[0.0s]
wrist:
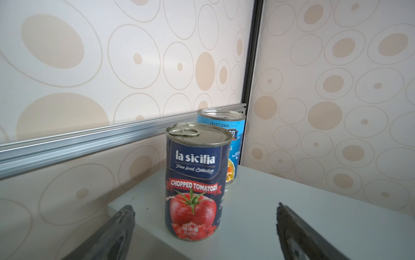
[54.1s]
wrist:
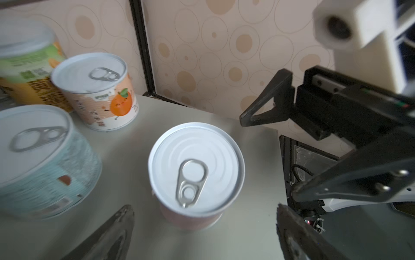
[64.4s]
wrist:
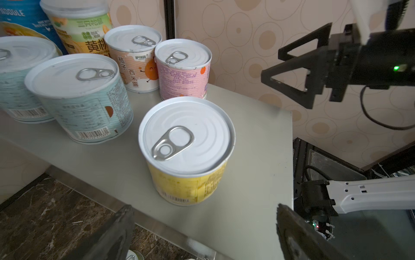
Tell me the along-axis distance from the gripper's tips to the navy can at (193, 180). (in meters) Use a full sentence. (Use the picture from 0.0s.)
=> The along-axis distance from the fingertips to the navy can at (193, 180) works out to 0.045 m.
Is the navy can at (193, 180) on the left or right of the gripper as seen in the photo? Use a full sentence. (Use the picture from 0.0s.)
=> Relative to the gripper, the navy can at (193, 180) is on the left.
